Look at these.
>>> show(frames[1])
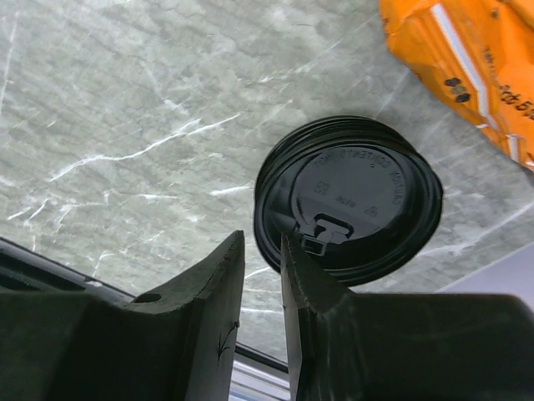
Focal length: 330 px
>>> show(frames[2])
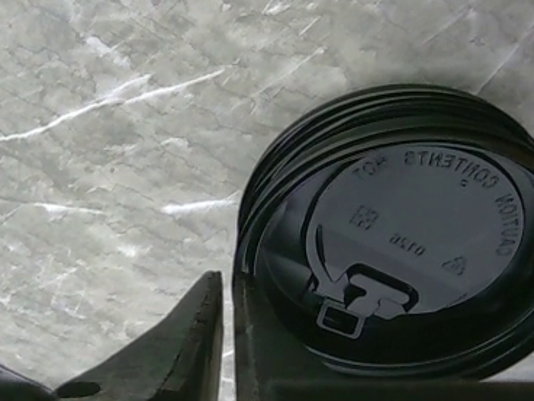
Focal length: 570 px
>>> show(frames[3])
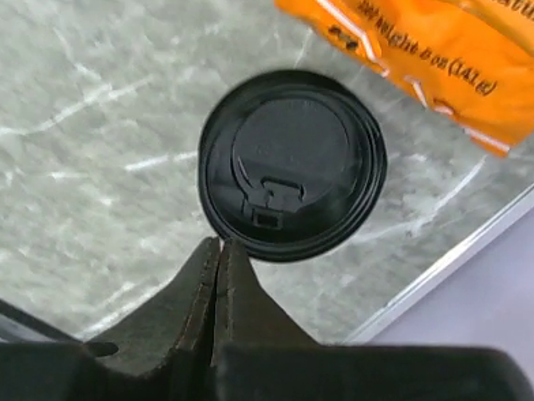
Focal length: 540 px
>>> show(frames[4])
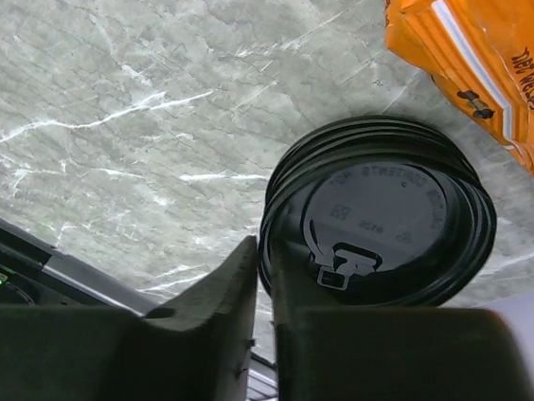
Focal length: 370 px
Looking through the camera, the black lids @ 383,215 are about 15.1 centimeters away.
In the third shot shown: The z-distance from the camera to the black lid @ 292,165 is 27.1 centimeters.
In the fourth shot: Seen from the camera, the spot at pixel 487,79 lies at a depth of 9.4 centimeters.
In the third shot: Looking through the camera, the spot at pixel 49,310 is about 35.9 centimeters away.
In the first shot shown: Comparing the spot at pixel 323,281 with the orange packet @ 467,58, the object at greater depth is the orange packet @ 467,58.
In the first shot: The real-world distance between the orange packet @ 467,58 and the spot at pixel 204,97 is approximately 11.7 centimeters.
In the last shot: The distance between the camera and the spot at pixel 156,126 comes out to 17.9 centimeters.
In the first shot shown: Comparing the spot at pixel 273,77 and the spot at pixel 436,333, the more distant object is the spot at pixel 273,77.
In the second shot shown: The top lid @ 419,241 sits 16.2 centimeters from the camera.
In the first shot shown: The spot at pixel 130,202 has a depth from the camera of 21.5 centimeters.
